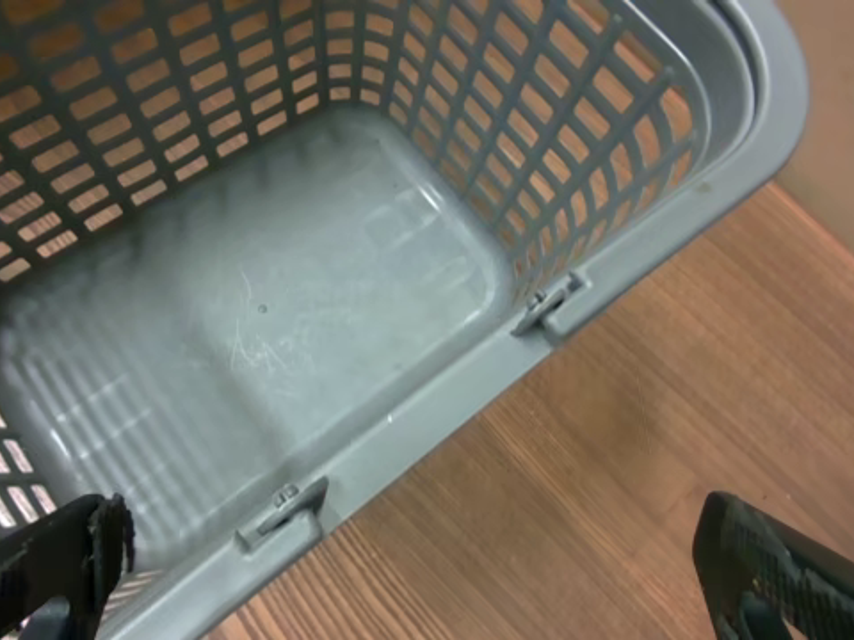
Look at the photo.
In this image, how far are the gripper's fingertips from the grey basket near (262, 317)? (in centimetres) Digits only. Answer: 35.4
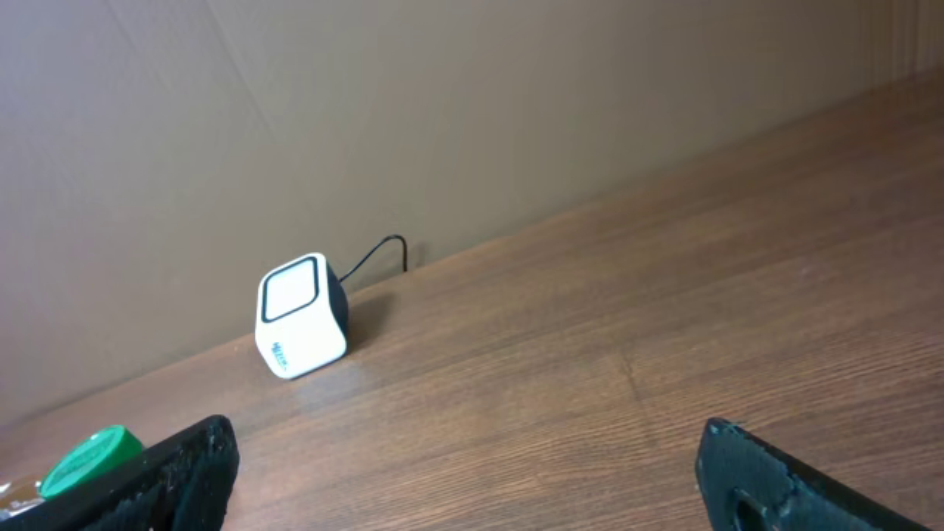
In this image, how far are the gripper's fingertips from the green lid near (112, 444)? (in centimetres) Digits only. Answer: 41.1
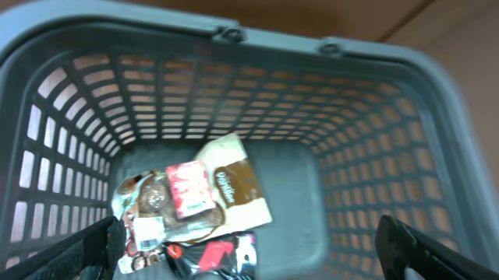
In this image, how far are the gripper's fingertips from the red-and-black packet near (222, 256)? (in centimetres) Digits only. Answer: 30.8
